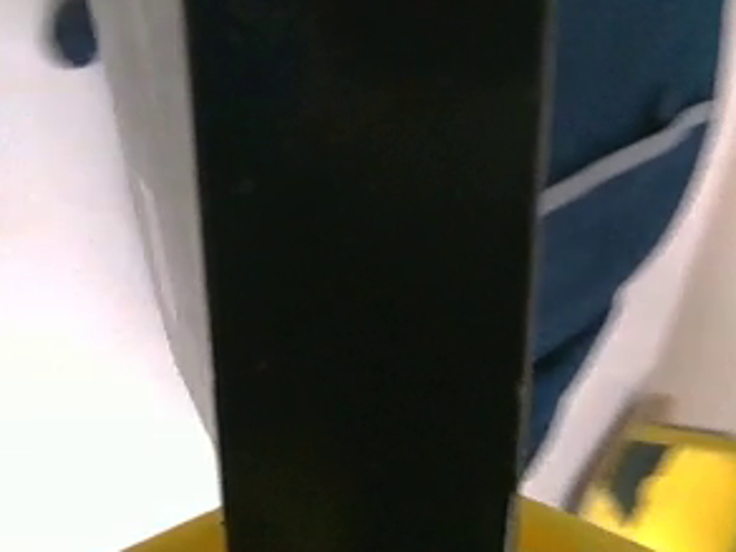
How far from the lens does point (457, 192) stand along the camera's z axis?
4.4 cm

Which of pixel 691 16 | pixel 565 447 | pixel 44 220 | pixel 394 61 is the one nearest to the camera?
pixel 394 61

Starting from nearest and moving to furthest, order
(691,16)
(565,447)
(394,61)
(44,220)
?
(394,61), (44,220), (691,16), (565,447)

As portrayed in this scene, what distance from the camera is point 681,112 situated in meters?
0.41

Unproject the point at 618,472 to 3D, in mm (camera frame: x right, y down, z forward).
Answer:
(65, 51, 265)

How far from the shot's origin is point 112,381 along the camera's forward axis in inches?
11.33

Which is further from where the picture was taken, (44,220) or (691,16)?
(691,16)

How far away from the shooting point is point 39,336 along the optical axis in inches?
10.19

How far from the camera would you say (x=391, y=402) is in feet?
0.16

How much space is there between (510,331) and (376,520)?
1.2 cm

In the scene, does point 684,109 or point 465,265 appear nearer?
point 465,265

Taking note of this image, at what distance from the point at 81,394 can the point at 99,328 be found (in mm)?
19

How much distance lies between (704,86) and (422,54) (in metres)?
0.42

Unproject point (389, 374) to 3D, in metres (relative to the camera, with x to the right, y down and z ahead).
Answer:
(0.001, 0.004, 0.047)

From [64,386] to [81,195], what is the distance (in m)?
0.06

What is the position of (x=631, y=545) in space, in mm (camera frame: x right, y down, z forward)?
(21, 21, 81)

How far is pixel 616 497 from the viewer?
264mm

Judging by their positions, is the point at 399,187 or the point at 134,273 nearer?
the point at 399,187

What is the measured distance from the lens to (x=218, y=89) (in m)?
0.04

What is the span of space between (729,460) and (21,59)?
0.21 metres

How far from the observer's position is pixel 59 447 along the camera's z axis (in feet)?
0.92

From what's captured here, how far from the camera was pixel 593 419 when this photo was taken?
28.61 inches

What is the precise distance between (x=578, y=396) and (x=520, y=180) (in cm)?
65.7
